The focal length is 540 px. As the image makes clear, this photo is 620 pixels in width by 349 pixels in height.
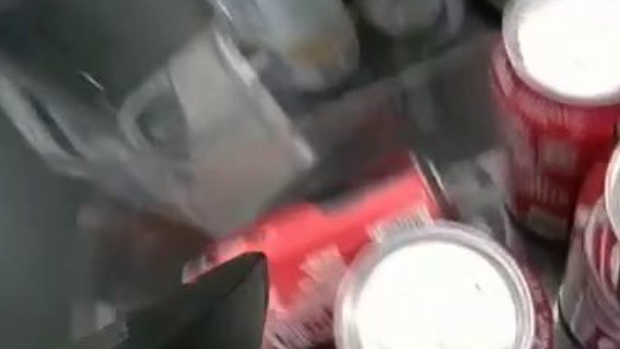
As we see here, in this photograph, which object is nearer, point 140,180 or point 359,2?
point 359,2

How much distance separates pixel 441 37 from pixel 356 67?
0.190 ft

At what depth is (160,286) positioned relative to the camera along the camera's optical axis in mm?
335

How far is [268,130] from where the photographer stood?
35.9 centimetres

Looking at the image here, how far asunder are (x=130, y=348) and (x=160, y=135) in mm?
335

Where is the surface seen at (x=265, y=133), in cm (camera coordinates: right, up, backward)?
(-2.7, 2.6, -35.9)

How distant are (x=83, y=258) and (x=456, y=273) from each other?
28.7cm

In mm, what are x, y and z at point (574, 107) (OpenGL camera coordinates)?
(83, 21, -159)

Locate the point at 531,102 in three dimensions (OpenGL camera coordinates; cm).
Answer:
(7.3, 2.4, -17.0)

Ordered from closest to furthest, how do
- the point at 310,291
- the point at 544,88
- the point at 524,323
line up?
the point at 524,323, the point at 544,88, the point at 310,291

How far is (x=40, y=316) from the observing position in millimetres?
356

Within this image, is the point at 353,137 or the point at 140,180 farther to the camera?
the point at 140,180

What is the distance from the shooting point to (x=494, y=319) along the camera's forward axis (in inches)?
5.41

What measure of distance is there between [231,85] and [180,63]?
54mm

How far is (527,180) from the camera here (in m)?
0.210

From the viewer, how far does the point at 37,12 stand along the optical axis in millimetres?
514

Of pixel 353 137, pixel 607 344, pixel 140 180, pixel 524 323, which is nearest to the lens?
pixel 524 323

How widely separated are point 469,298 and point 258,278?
2.71 inches

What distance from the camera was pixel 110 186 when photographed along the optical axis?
0.387 metres

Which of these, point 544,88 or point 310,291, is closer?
point 544,88

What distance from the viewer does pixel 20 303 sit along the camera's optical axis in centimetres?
36.7

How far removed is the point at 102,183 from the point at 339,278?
0.227 metres

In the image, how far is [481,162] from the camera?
295 mm
